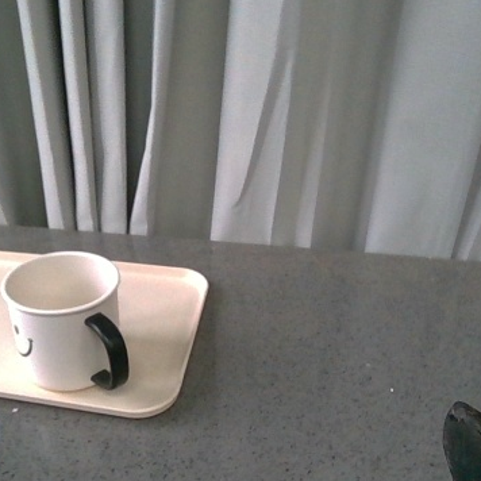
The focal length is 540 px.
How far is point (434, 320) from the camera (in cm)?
53.6
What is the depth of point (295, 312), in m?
0.55
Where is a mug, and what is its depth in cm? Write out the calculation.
Pixel: (58, 295)
Edges: (57, 253), (71, 389)
Apparent size = √((71 − 57)² + (389 − 253)²) = 137 px
Real size ≈ 11.8 cm
Depth = focal length × real size ÷ apparent size = 540 × 11.8 ÷ 137 = 46.5 cm
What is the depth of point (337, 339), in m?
0.51
